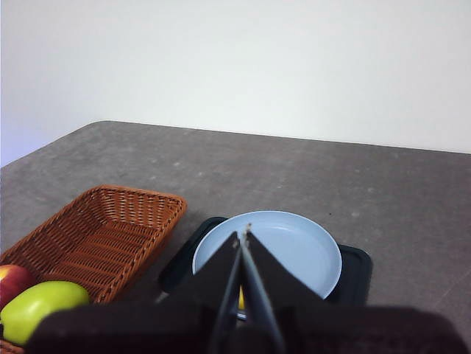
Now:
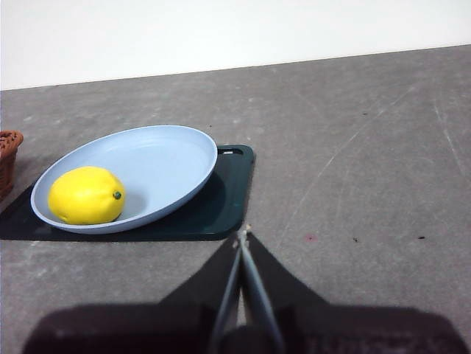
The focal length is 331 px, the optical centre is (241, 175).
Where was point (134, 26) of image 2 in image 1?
[272, 95]
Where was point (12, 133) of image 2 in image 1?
[179, 201]
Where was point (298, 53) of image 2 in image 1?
[423, 141]
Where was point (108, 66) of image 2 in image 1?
[241, 122]
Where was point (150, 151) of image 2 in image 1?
[279, 235]
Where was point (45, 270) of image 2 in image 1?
hidden
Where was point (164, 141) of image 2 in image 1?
[292, 228]
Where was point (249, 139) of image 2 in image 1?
[366, 240]
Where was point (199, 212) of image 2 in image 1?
hidden
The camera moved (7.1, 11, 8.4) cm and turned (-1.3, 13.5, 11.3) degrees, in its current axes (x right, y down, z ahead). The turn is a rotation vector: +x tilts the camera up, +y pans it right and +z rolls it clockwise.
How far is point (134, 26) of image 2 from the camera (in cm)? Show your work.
Same point in image 1: (272, 95)
Lens distortion: small
With the camera's turn undone = (272, 95) rotated by (1.3, -13.5, -11.3) degrees = (177, 89)
Disparity in y = 89 - 26 = 63 px
Pixels from centre = 89 - 175 = -86 px
Depth = (focal length * move down - pixels from centre * move ahead) / disparity = (331 * 11 - (-86) * 8.4) / 63 = (3641 - (-722.4)) / 63 = 4363.4 / 63 = 69.3 cm
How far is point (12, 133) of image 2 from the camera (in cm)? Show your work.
Same point in image 1: (179, 201)
Lens distortion: small
With the camera's turn undone = (179, 201) rotated by (1.3, -13.5, -11.3) degrees = (100, 216)
Disparity in x = 100 - 12 = 88 px
Pixels from centre = 100 - 241 = -141 px
Depth = (focal length * move right - pixels from centre * move ahead) / disparity = (331 * 7.1 - (-141) * 8.4) / 88 = (2350.1 - (-1184.4)) / 88 = 3534.5 / 88 = 40.2 cm
